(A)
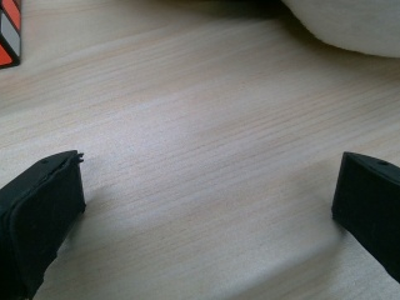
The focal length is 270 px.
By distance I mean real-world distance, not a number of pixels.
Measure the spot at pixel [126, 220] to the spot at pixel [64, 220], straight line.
2.7 centimetres
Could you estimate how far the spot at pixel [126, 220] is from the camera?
9.7 centimetres
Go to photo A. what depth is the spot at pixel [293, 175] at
10.9 centimetres
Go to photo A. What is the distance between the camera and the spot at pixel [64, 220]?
7.4 centimetres
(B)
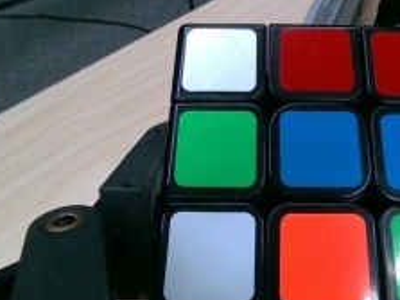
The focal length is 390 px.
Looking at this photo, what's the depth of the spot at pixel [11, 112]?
39.9 centimetres
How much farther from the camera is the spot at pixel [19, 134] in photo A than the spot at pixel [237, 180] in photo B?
3.1 centimetres
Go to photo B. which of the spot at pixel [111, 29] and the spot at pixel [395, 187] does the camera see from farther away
the spot at pixel [111, 29]
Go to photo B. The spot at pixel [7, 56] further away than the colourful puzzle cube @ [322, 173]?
yes
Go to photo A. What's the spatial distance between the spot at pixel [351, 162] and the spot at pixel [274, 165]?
3.1 centimetres
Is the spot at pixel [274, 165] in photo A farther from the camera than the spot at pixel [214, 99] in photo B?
yes
